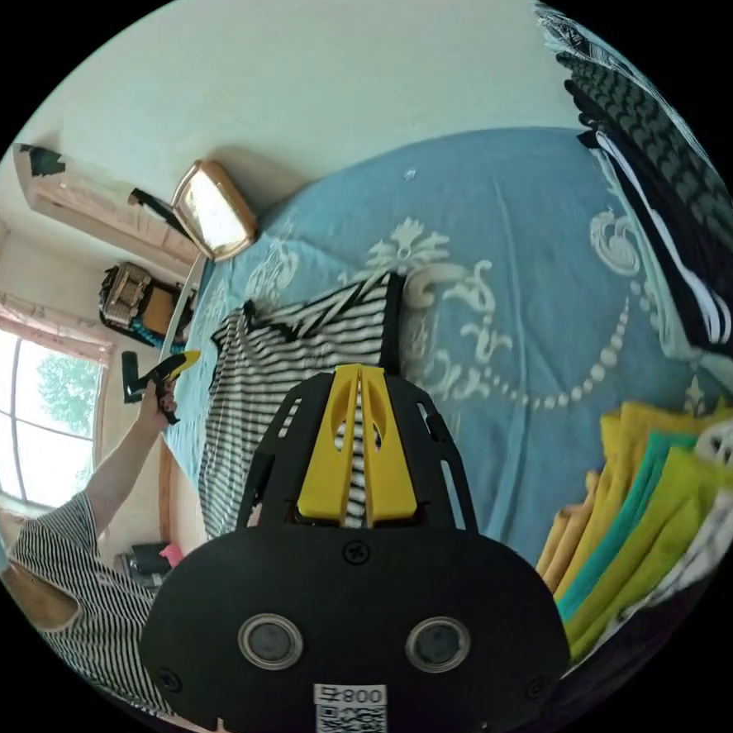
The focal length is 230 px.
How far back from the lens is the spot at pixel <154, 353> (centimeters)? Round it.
The spot at pixel <154, 353> sits 220 centimeters from the camera.
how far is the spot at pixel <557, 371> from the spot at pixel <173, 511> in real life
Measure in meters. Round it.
The distance of the spot at pixel <173, 511> from the spot at pixel <557, 371> is about 4.34 meters.
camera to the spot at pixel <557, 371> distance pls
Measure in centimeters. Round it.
The depth of the spot at pixel <557, 371> is 19 centimeters.
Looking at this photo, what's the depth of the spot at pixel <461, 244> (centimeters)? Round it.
The z-distance from the camera to the spot at pixel <461, 244> is 29 centimeters.
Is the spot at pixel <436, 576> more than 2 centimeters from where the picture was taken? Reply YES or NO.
YES.
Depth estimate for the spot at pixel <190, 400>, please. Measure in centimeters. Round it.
The spot at pixel <190, 400> sits 71 centimeters from the camera.
